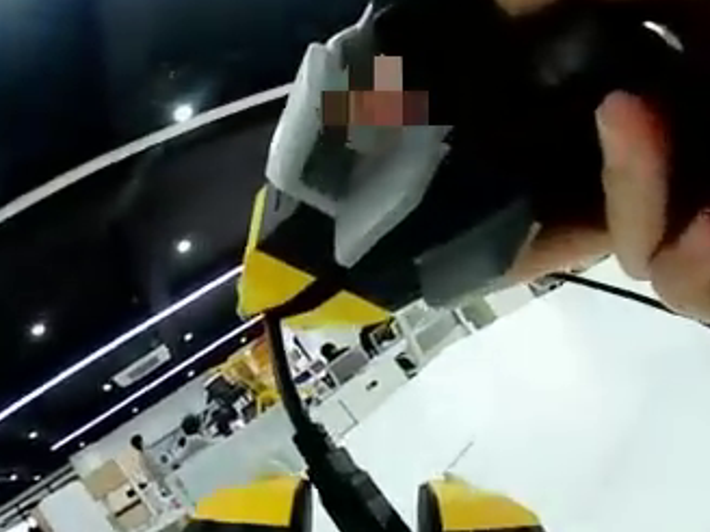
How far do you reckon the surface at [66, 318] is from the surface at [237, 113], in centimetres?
257
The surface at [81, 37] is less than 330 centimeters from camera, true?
yes
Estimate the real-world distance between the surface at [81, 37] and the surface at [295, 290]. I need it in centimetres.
247
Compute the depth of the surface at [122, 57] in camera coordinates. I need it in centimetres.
212
